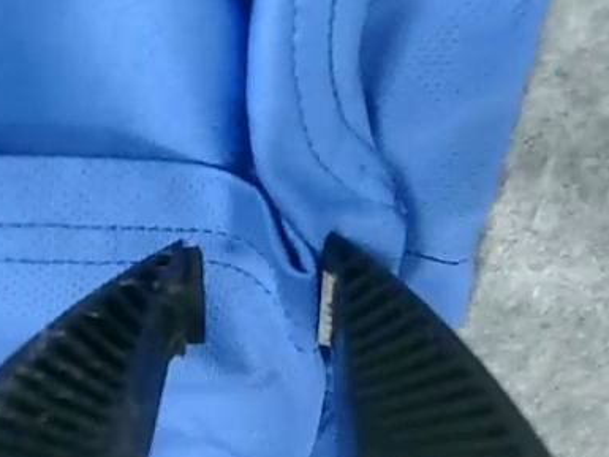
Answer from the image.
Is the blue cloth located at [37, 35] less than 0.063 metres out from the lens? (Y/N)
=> N
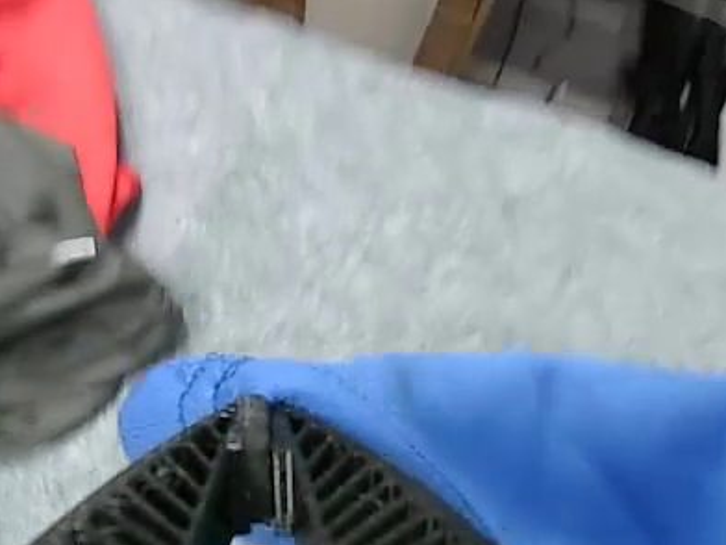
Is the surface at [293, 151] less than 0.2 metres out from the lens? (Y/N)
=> N
